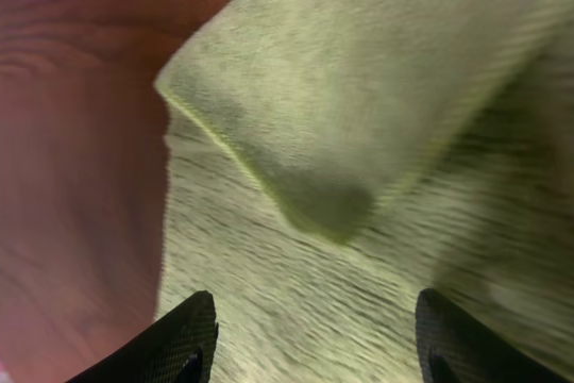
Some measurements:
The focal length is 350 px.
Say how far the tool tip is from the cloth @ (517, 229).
About 5.9 centimeters straight-line.

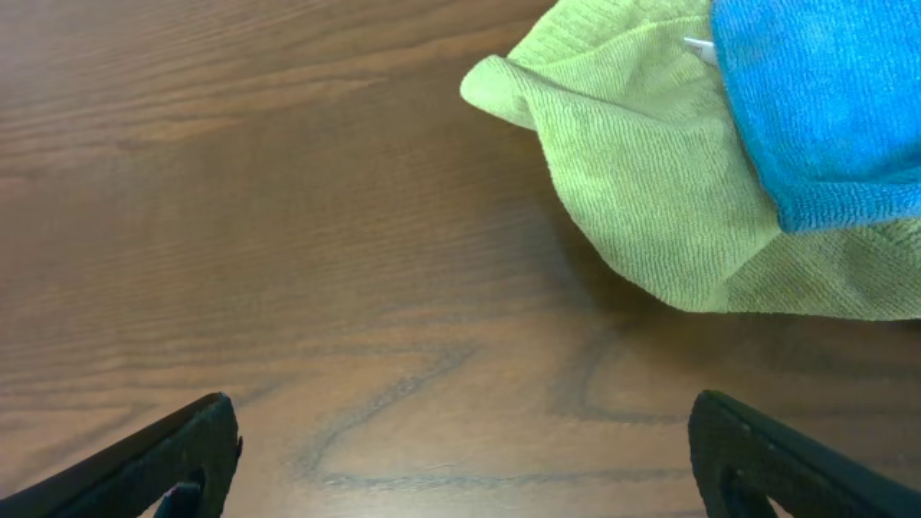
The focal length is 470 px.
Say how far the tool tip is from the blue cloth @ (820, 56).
About 21.6 centimeters straight-line.

